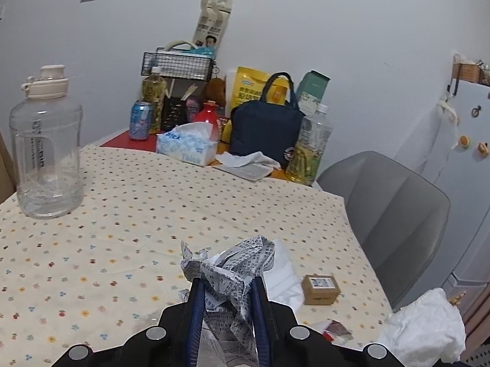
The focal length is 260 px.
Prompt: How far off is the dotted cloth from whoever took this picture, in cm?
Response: 22.1 cm.

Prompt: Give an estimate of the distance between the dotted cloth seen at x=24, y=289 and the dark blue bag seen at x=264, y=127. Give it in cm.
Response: 69.5 cm.

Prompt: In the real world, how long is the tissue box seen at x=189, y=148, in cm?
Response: 15.8 cm.

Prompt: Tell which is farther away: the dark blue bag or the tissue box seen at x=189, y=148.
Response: The dark blue bag.

